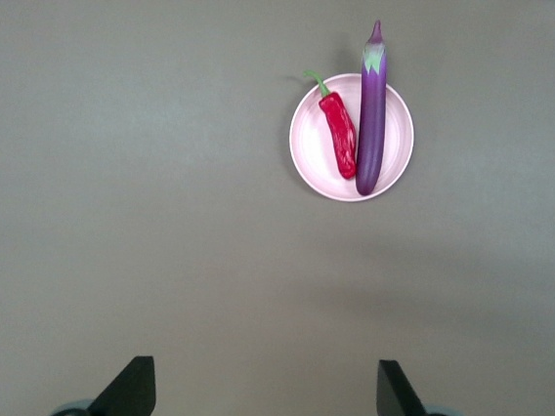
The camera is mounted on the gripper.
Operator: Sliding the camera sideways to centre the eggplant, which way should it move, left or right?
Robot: right
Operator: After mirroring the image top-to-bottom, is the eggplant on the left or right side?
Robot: right
